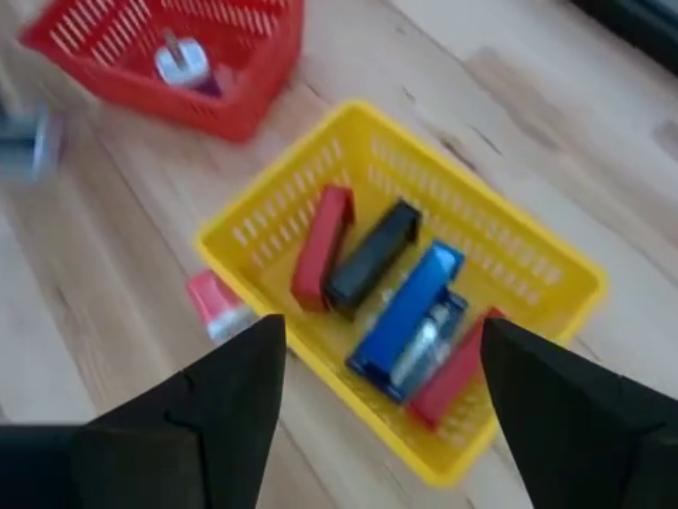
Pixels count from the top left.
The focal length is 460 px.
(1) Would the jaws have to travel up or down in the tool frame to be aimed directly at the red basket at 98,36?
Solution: Up.
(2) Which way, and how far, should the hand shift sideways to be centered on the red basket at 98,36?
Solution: Left: 183 mm.
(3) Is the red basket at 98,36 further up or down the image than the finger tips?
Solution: Up.
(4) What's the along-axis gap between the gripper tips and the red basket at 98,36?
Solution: 257 mm.
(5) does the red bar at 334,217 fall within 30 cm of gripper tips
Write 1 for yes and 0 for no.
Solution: 1
